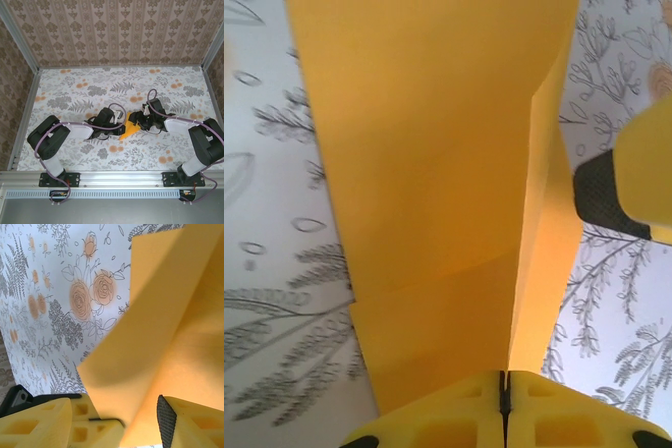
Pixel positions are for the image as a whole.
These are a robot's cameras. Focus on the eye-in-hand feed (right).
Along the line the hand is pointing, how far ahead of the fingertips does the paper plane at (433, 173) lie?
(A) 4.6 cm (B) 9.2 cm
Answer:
(A)
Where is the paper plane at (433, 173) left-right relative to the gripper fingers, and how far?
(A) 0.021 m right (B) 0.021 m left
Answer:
(B)
